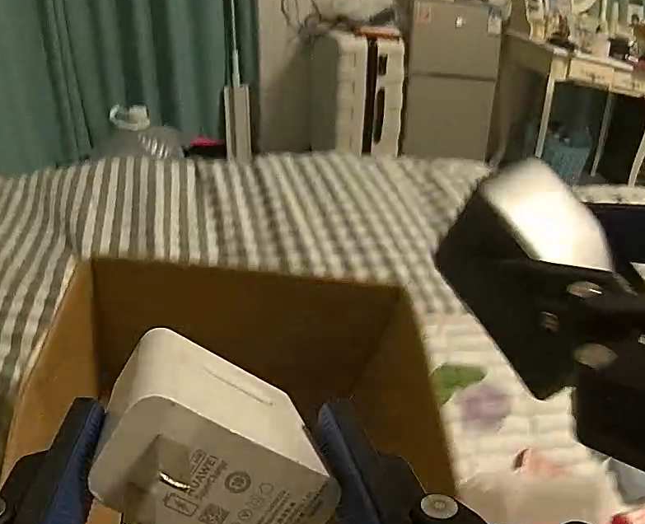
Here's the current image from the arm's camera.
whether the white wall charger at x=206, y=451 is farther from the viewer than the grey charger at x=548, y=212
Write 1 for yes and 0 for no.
0

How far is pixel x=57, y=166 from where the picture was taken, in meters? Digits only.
1.988

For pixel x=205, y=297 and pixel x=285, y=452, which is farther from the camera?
pixel x=205, y=297

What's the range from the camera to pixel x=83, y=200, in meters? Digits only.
0.479

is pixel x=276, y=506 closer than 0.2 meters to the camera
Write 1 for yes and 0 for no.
1

